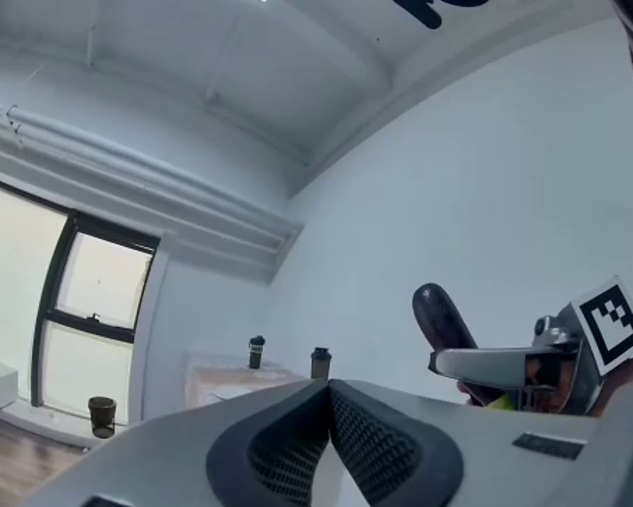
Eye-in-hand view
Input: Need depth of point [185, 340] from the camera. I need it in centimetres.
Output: That's 152cm.
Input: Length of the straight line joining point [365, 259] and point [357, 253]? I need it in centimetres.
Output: It's about 8cm.
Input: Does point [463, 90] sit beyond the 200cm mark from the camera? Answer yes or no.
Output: no
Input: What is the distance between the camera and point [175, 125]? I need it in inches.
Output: Point [175, 125] sits about 67in away.
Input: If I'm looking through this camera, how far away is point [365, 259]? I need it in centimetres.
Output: Point [365, 259] sits about 109cm away.
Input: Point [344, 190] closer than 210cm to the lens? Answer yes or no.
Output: yes
